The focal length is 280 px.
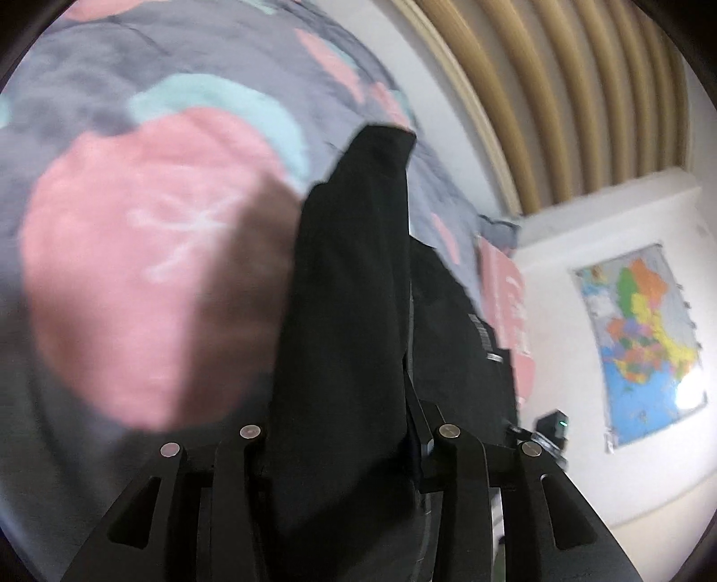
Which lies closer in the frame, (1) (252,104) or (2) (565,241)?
(1) (252,104)

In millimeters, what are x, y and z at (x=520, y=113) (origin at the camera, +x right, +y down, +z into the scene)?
(642, -740, 721)

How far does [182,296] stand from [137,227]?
0.145ft

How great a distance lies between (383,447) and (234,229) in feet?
0.486

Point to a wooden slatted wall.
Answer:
(560, 89)

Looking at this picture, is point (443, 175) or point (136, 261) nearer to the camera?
point (136, 261)

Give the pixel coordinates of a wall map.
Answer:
(645, 340)

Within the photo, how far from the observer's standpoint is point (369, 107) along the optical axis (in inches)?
21.22

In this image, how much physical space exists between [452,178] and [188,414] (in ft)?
4.169

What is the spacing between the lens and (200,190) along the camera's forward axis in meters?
0.143

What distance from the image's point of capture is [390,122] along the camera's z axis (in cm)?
65.0

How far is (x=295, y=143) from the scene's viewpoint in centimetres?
25.1

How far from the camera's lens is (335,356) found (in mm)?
93

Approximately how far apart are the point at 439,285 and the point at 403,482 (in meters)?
0.187

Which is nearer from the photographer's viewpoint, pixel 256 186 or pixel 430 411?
pixel 430 411

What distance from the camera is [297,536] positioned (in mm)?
53

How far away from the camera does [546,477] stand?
0.050 metres

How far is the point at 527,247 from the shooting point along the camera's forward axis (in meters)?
1.140

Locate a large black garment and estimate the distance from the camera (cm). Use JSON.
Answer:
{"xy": [350, 314], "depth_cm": 10.3}

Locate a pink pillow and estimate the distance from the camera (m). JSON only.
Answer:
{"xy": [506, 291], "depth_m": 0.978}

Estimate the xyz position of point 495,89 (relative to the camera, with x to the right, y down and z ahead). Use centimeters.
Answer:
(51.2, -78.0, 66.6)
